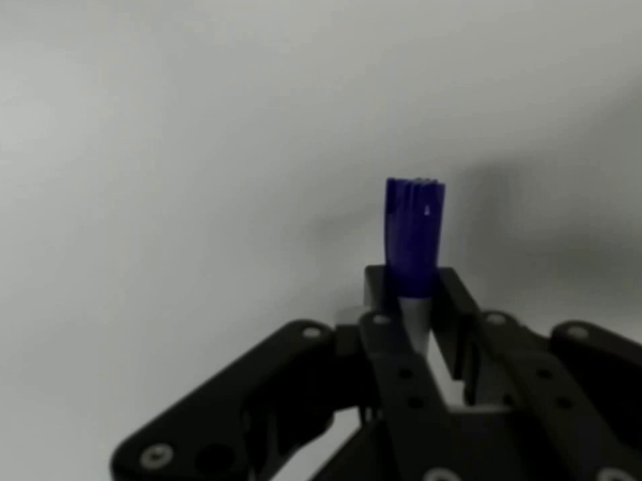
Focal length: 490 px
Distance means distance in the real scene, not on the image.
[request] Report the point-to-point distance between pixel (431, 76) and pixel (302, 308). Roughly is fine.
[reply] The distance of pixel (431, 76) from pixel (302, 308) is about 4 in.
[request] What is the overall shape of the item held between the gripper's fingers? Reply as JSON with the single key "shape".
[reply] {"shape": "cylindrical"}
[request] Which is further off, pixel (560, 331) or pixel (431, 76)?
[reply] Between pixel (560, 331) and pixel (431, 76), the one lying at greater depth is pixel (431, 76).
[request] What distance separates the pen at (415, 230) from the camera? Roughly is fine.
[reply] The depth of the pen at (415, 230) is 6 in.
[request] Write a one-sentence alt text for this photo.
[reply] A black robotic gripper holds a marker with a dark blue cap above a plain, pale surface.
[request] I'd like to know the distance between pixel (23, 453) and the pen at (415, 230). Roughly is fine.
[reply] Taking depth into account, pixel (23, 453) and the pen at (415, 230) are 10 in apart.
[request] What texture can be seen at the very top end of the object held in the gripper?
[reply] The top end has ridges or grooves that give it a notched edge.
